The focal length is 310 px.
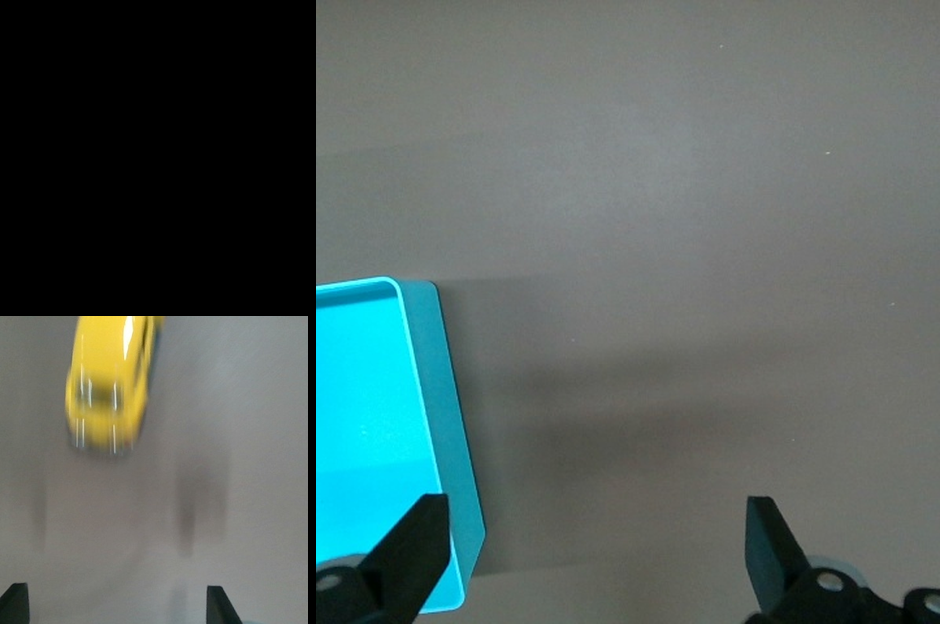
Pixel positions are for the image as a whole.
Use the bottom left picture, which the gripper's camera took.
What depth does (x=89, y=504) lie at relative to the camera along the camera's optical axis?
19.4 cm

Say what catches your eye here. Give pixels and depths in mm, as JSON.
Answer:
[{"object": "car", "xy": [115, 367], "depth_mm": 146}]

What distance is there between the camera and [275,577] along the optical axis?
0.19 meters

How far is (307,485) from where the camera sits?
0.20 metres

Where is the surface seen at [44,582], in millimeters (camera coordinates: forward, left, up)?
(193, 72, -74)

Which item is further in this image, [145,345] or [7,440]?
[7,440]

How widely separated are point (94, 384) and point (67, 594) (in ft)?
0.44

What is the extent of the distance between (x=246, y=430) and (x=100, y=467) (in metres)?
0.10

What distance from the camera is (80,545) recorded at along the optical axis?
7.64 inches

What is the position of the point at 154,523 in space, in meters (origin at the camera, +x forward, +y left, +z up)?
(0.194, 0.000, -0.034)

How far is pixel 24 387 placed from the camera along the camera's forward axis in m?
0.20

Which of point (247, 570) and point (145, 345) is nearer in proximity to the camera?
point (145, 345)

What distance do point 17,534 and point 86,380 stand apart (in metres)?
0.11

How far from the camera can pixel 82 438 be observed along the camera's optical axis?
17.7cm

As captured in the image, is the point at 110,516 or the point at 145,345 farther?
the point at 110,516

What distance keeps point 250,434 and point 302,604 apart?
0.11 meters

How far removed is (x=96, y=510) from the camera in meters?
0.19

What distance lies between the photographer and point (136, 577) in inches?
7.63
